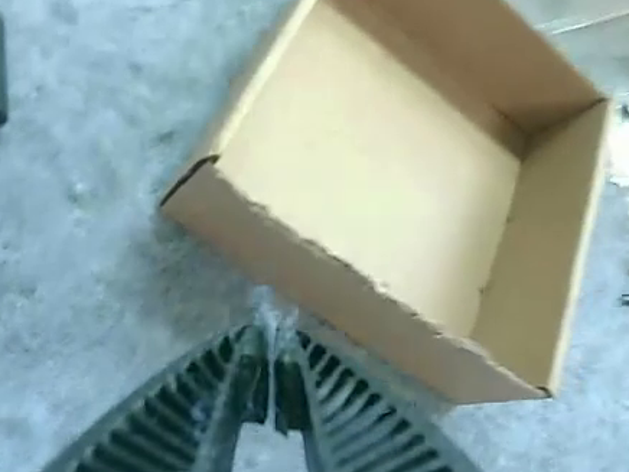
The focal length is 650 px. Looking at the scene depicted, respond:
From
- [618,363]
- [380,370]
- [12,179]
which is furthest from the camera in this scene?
[618,363]

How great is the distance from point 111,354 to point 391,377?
111 millimetres

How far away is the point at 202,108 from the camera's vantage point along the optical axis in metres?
0.248

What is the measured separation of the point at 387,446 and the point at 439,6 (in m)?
0.246

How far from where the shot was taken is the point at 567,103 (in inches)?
12.36

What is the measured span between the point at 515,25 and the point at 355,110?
0.082 meters

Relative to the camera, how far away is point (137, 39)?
0.241 meters

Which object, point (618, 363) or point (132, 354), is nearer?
point (132, 354)

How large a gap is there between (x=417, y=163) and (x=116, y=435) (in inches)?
8.91

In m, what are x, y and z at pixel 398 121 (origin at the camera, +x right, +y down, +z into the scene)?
(0.039, -0.053, 0.298)

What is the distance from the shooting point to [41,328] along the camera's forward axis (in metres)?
0.201

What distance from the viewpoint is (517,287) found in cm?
27.8

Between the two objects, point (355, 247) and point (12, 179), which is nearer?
point (12, 179)

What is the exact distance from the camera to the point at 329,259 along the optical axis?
0.667ft

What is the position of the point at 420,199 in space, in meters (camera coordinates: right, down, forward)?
(0.048, -0.016, 0.293)

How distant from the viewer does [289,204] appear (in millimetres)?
257

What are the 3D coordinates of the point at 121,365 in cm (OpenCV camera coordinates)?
(-6.2, 4.2, 21.1)

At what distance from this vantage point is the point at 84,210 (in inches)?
8.53

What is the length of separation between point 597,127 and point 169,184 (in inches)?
7.58

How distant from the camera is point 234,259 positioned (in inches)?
9.27

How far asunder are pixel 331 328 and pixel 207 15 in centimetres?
13.4

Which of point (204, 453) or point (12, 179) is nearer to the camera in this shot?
point (204, 453)

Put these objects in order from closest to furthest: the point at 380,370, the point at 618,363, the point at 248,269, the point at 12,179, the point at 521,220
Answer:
the point at 12,179 < the point at 248,269 < the point at 380,370 < the point at 521,220 < the point at 618,363
